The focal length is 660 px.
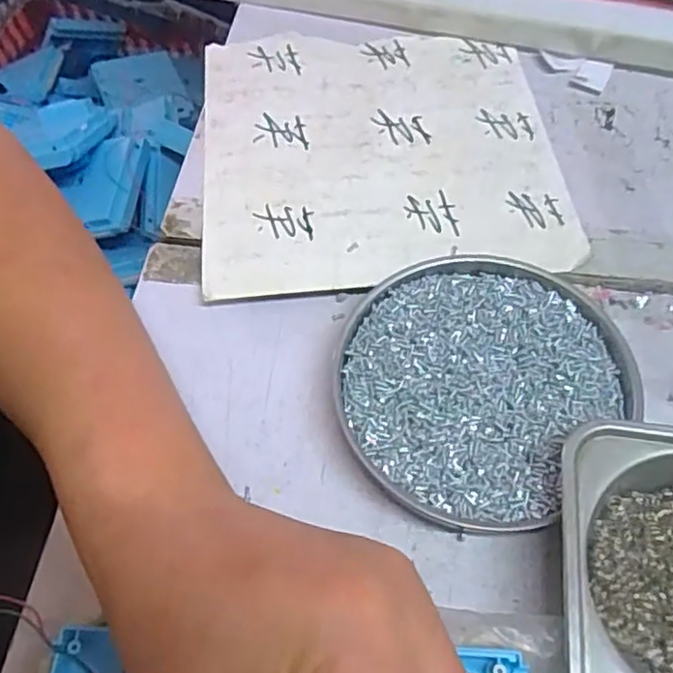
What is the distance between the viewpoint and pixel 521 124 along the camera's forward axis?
41.4 cm

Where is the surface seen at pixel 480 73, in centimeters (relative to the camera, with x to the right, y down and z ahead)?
(9.5, -17.4, 44.1)

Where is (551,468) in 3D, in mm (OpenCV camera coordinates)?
(93, 58, 287)

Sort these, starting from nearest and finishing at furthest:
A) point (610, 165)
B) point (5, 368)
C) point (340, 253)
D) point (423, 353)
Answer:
point (5, 368)
point (423, 353)
point (340, 253)
point (610, 165)

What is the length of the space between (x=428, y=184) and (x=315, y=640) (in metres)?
0.29

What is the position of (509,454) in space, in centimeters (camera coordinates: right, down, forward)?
(7.6, 5.3, 29.3)

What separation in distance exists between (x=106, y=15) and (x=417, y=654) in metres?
1.22

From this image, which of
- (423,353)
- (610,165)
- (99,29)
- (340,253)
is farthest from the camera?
(99,29)

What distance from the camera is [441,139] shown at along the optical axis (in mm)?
410

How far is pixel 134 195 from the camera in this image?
73.2 centimetres

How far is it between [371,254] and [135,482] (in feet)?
0.66

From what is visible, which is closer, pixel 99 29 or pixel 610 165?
pixel 610 165

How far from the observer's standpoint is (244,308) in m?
0.36

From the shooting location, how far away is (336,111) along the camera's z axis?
1.394ft

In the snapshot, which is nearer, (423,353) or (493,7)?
(423,353)

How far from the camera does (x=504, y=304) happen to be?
33.1 cm

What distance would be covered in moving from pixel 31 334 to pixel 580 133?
33.9cm

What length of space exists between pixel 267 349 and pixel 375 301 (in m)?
0.06

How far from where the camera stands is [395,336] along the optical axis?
0.32 meters

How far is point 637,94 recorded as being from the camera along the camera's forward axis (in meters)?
0.43

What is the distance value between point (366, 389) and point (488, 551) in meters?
0.09

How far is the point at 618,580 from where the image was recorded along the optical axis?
25.9 centimetres

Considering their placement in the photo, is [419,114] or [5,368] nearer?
[5,368]
